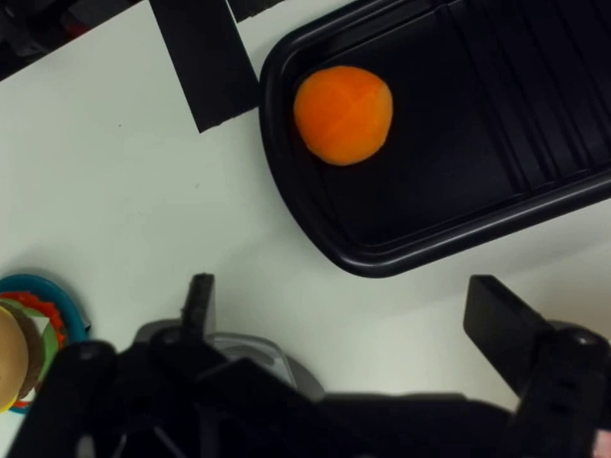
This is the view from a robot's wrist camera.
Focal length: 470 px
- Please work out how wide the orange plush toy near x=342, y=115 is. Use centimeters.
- Probably around 5 cm.
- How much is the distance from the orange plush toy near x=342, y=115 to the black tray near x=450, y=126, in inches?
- 3 in
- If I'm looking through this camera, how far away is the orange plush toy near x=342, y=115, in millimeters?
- About 253 mm from the camera.
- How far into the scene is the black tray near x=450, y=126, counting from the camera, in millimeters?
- I'd say 281 mm.
